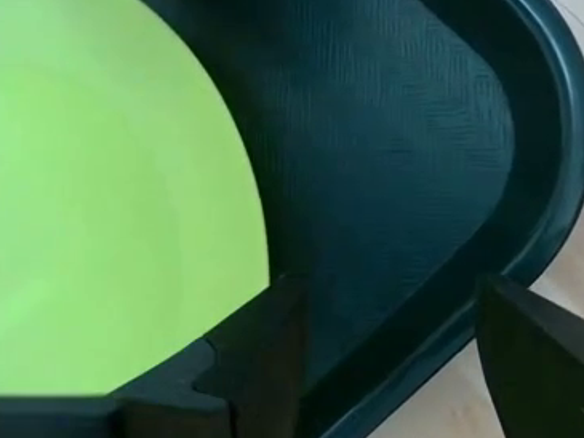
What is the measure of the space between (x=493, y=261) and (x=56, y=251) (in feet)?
0.56

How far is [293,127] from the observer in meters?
0.20

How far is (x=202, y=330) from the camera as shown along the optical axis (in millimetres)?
193

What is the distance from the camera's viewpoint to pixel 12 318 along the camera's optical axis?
230 mm

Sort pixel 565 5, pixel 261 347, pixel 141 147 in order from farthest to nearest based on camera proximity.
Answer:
pixel 141 147 → pixel 565 5 → pixel 261 347

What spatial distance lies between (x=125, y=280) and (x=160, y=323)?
0.076 feet

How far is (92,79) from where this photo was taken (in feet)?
0.70

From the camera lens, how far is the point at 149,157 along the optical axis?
20.8 cm

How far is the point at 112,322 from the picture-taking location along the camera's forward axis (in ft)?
0.70

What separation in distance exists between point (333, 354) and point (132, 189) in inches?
3.98

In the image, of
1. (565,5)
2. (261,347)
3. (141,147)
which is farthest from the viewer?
(141,147)

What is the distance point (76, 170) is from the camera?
220mm

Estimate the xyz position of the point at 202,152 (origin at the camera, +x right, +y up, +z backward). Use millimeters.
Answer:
(-31, 24, -190)

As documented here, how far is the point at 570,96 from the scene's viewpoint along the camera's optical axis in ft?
0.47

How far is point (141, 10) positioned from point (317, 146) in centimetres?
7.7

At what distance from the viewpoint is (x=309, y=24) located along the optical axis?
19.6 centimetres

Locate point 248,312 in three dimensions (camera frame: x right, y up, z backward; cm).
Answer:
(-0.7, -1.5, -8.7)

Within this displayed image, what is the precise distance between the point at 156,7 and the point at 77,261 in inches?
4.25

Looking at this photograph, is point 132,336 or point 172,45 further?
point 132,336

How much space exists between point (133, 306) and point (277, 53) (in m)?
0.11

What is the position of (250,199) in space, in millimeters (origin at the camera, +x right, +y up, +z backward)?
(-13, 7, -177)

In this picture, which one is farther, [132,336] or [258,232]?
[132,336]

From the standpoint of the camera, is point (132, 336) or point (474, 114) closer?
point (474, 114)
